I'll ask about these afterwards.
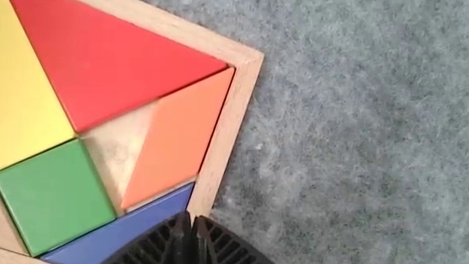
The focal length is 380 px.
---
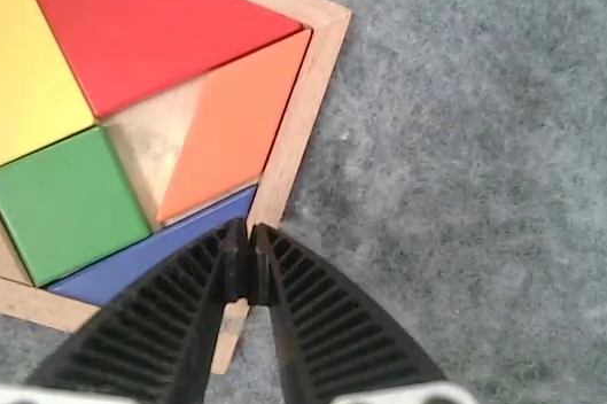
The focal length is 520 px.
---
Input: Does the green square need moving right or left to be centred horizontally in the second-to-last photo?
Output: Right
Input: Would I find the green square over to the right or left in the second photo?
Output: Left
